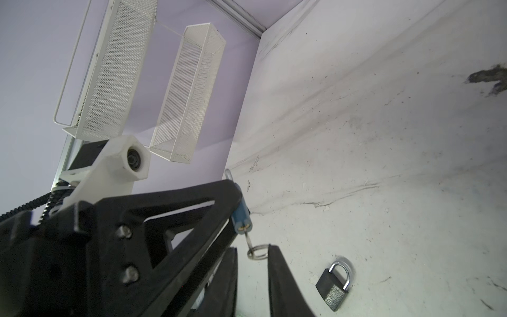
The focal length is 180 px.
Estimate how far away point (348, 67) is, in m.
0.29
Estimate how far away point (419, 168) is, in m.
0.19
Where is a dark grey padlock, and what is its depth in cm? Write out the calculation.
Position in the image: (331, 289)
Opposite edges: (324, 300), (346, 264)
Span in pixels = √((346 − 324)² + (300 − 264)²) = 42 px
Physical span ≈ 5.1 cm
Distance = focal length × physical span ÷ span in pixels = 180 × 5.1 ÷ 42 = 21.9 cm
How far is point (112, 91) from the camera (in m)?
0.40
